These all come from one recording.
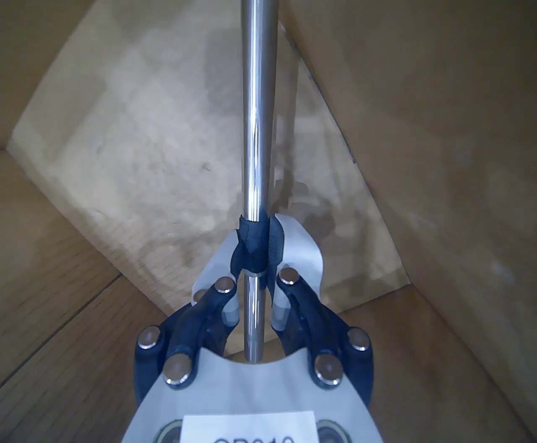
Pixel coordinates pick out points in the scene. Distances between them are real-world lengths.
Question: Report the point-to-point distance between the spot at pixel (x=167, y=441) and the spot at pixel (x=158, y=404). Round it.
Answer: 0.01 meters

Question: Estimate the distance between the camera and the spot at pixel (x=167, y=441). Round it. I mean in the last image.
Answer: 0.05 meters

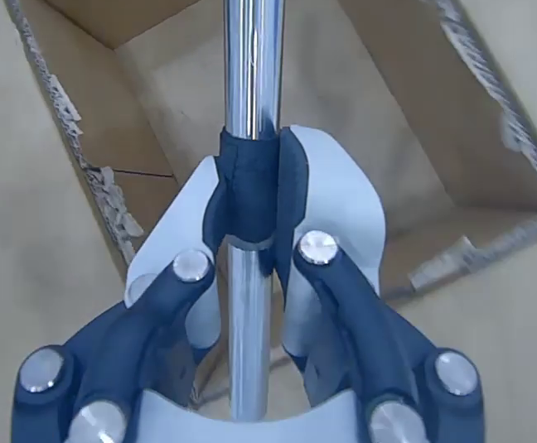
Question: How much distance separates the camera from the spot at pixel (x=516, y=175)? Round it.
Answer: 0.24 meters

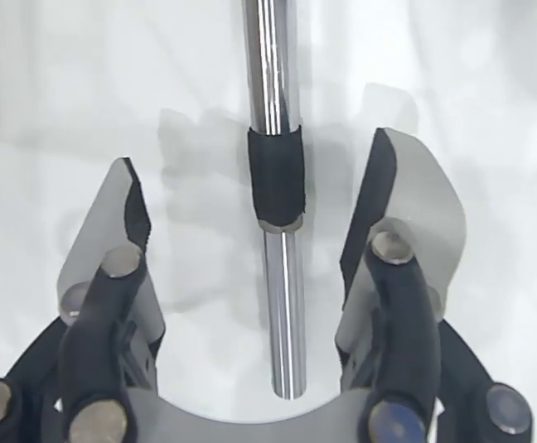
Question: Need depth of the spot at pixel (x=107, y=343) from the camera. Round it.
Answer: 0.07 meters

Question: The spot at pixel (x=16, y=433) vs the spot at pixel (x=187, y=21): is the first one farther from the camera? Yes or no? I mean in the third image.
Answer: No

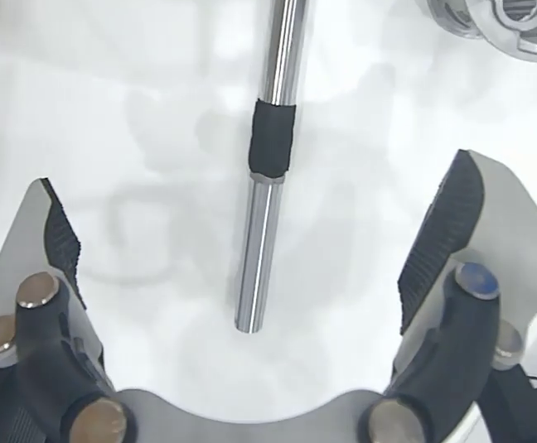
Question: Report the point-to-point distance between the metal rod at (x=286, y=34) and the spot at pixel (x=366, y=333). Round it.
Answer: 0.17 meters

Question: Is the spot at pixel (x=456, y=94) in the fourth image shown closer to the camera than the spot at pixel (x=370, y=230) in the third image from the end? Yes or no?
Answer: No

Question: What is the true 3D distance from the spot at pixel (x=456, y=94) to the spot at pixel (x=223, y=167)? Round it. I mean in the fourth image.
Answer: 0.12 meters

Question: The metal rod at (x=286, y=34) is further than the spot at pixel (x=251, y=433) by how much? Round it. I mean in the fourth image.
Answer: 0.09 meters

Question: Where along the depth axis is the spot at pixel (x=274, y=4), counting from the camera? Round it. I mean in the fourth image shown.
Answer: 0.16 meters

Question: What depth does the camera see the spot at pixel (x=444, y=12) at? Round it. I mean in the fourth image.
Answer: 0.15 meters

